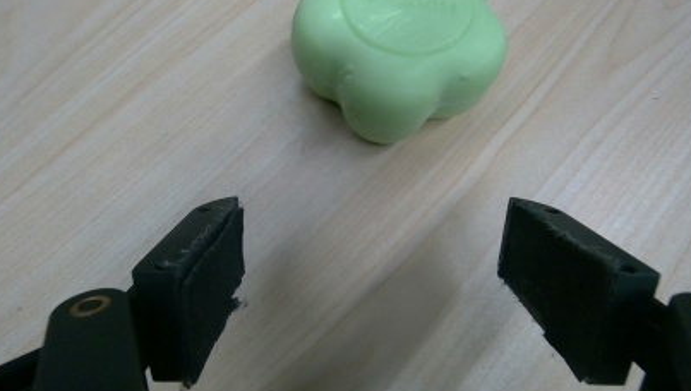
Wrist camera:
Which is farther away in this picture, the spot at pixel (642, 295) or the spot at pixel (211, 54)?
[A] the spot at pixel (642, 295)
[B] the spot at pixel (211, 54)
B
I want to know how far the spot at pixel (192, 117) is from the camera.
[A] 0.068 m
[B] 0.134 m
B
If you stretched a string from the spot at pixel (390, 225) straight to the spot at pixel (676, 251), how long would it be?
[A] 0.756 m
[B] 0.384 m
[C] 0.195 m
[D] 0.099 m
D
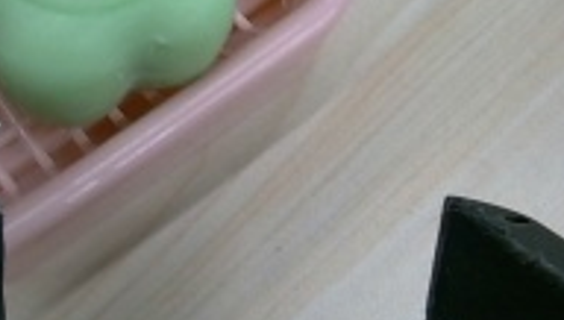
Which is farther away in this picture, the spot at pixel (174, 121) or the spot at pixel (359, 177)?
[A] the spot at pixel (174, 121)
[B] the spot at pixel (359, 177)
B
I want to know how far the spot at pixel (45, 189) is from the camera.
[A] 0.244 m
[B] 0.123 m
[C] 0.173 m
B
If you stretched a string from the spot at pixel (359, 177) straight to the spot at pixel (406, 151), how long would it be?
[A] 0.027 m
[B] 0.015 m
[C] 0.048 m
B
